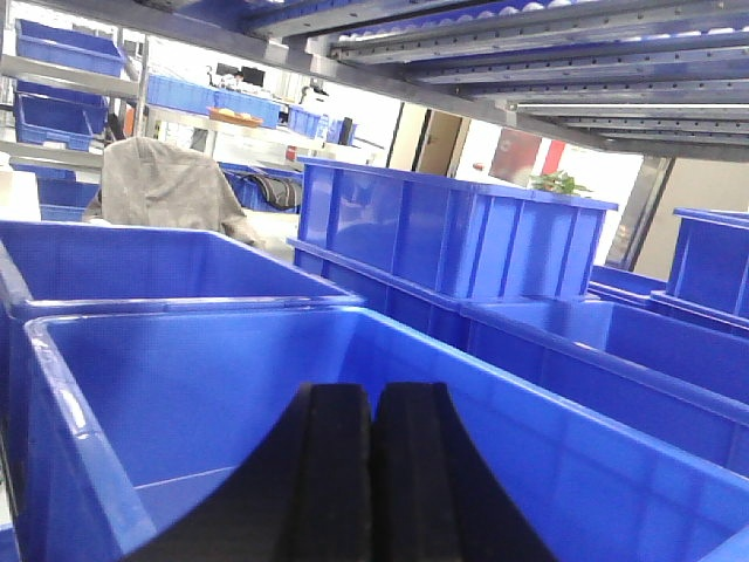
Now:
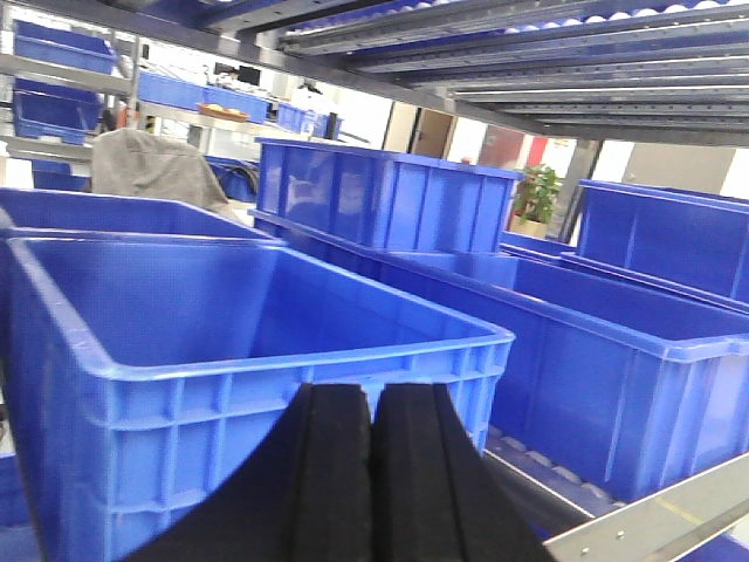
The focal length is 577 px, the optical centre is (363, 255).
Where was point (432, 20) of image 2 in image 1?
[546, 25]
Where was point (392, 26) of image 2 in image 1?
[489, 32]
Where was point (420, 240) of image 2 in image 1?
[507, 286]
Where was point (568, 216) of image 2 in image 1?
[633, 239]
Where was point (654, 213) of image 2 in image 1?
out of view
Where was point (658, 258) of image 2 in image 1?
out of view
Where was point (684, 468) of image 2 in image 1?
out of view
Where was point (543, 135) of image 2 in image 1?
[605, 151]
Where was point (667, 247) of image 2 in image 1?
out of view
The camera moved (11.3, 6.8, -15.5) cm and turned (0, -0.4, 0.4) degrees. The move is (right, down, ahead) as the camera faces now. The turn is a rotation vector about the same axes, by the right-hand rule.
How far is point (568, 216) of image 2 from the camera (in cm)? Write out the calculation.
In image 1: (633, 239)
Lens distortion: small
Without the rotation = (633, 239) rotated by (0, 0.4, -0.4) degrees = (638, 237)
Parallax in x = 638 − 568 = 70 px
Pixels from centre = 638 − 363 = 275 px
Depth = (focal length × move right − pixels from centre × move ahead) ÷ parallax = (577 × 11.3 − 275 × (-15.5)) ÷ 70 = (6520.1 − (-4262.5)) ÷ 70 = 10782.6 ÷ 70 = 154.0 cm
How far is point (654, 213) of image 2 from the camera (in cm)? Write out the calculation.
In image 1: out of view, so can't triangulate
Estimated depth ≈ 103.5 cm
